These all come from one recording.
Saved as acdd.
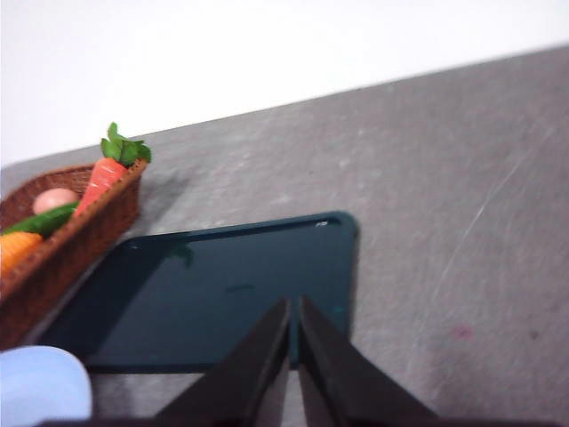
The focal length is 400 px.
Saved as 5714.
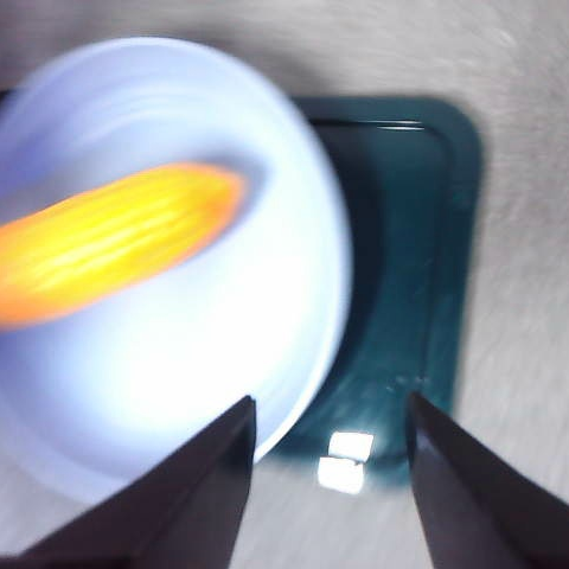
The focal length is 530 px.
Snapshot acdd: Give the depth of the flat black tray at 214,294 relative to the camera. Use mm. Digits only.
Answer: 336
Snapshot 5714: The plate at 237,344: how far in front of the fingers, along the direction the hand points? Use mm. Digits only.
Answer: 114
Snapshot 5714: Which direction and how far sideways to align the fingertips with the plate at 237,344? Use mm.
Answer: 43 to the left
